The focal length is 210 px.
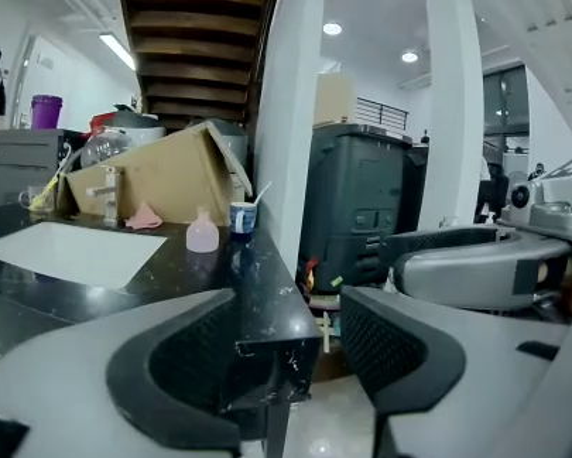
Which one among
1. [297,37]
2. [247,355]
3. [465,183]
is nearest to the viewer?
[247,355]

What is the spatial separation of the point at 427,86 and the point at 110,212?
921.8 cm

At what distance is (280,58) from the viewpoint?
3.752ft

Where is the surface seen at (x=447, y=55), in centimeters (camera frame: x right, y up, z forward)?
(97.6, 97.5, 80.5)

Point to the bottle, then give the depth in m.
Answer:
(202, 232), 0.487 m

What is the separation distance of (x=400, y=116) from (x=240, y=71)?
676.1 cm

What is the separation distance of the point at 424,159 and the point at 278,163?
1.033 metres

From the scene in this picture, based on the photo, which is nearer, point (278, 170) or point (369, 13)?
point (278, 170)

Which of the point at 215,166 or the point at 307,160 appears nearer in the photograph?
the point at 215,166

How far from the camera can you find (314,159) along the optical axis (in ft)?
3.797

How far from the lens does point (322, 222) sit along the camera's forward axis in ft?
3.751

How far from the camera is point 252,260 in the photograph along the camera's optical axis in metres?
0.499

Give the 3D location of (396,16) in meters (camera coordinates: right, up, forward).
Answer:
(2.648, 4.843, 3.074)

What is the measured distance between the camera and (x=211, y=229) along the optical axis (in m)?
0.500

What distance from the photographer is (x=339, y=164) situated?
3.431 ft

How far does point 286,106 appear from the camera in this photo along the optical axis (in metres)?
0.976

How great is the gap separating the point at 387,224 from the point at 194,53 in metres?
2.307

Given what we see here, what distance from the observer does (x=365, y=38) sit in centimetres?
414.2
